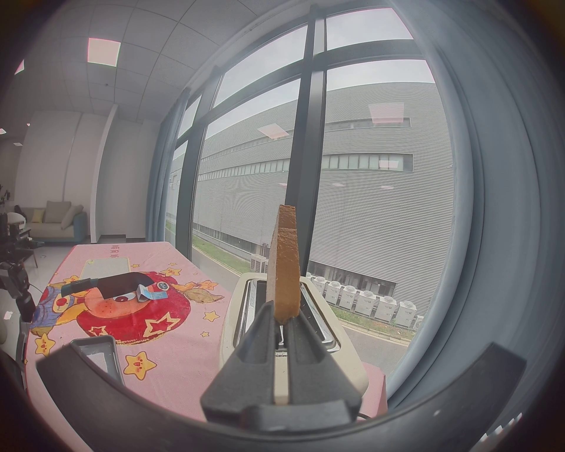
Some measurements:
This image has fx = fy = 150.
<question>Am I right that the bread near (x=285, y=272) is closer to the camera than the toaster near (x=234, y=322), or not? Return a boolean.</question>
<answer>True</answer>
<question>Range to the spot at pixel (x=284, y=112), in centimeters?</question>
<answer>76.7 cm</answer>
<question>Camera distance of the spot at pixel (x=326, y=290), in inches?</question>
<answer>23.6 in</answer>
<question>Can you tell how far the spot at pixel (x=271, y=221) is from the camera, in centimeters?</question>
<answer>79.7 cm</answer>
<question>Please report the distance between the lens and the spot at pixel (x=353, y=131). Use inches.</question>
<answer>21.6 in</answer>
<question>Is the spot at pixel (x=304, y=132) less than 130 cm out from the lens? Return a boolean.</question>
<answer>True</answer>
